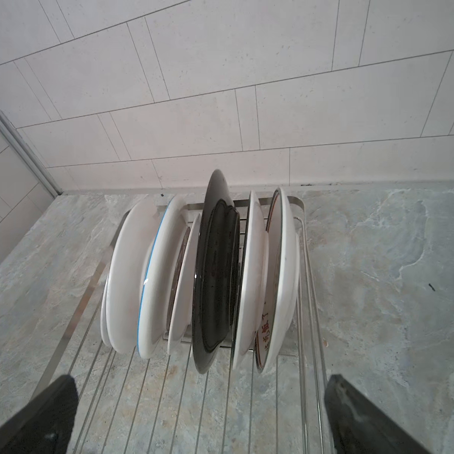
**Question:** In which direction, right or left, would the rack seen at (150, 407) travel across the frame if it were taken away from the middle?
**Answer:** left

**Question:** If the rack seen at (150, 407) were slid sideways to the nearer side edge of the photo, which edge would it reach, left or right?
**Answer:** left

